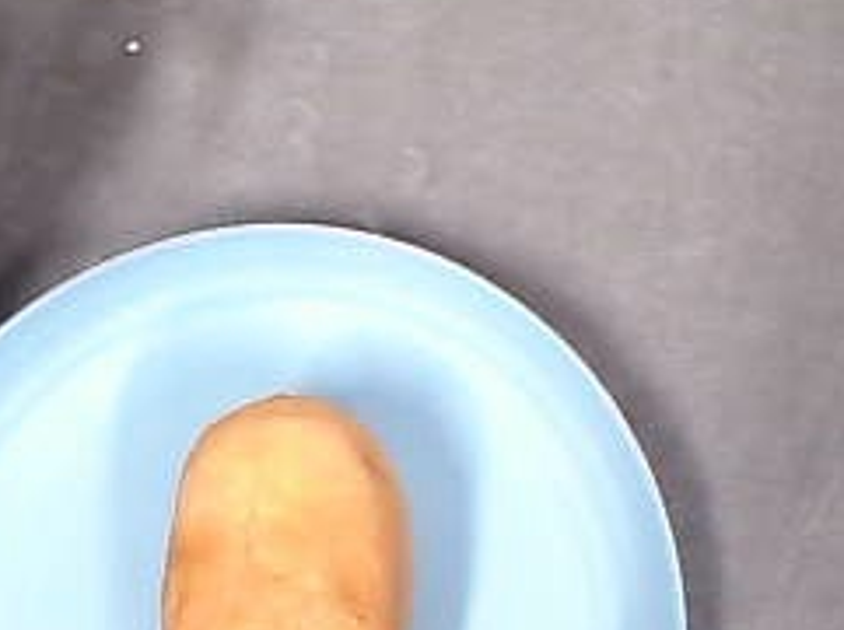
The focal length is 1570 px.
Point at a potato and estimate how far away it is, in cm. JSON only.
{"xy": [285, 568], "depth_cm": 33.9}
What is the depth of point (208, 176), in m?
0.439
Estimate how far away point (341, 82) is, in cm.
44.7
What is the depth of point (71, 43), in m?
0.458
